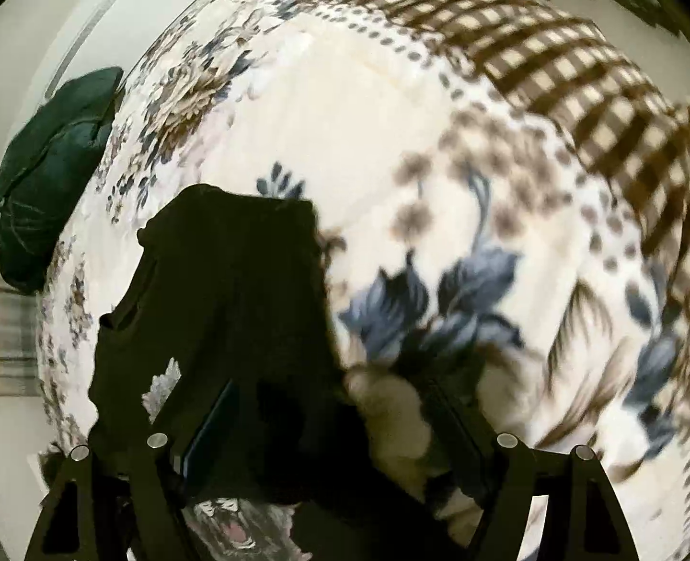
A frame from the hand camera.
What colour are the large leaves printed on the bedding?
The large printed leaves are greyish blue.
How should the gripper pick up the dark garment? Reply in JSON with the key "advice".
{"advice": "Pinch a raised fold of the garment, avoid catching the bedding underneath, and lift slowly."}
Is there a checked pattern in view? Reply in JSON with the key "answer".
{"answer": "yes"}
The bedspread @ (381, 144) closer than the surface at (321, 63)? Answer yes or no.
yes
What distance is there between the bedspread @ (381, 144) and the sweatshirt @ (236, 288), in centimetres?
My estimate is 16.2 centimetres.
Which has more distance from the camera: the sweatshirt @ (236, 288) or the surface at (543, 432)?
The sweatshirt @ (236, 288) is farther.
delta depth the surface at (247, 286) vs the surface at (467, 399), in centimetres?
6.9 centimetres farther.
